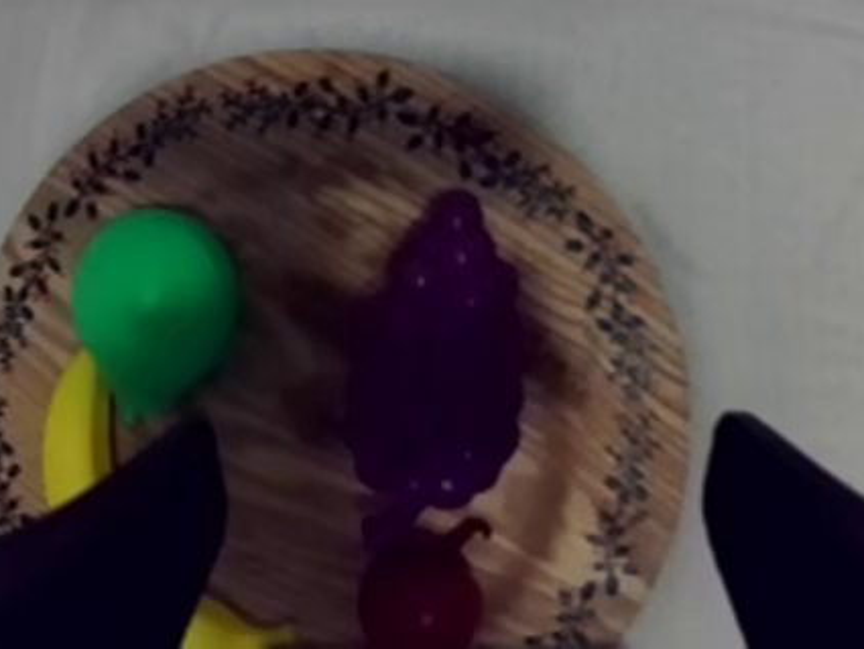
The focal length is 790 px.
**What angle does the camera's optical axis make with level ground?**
Roughly 87°

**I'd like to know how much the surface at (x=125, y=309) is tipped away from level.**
Roughly 15°

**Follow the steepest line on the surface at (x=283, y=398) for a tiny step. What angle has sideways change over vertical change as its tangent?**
Roughly 88°

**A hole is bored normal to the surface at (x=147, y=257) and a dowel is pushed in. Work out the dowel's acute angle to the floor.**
Roughly 76°

